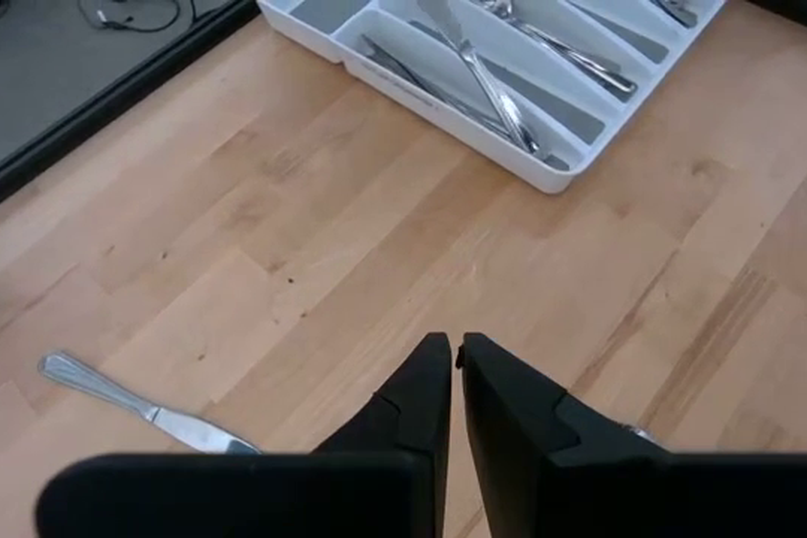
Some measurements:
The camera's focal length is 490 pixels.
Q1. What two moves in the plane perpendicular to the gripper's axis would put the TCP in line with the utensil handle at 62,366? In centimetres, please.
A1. Left 28.0 cm, down 14.1 cm.

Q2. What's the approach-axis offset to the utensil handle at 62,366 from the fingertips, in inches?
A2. 9.1 in.

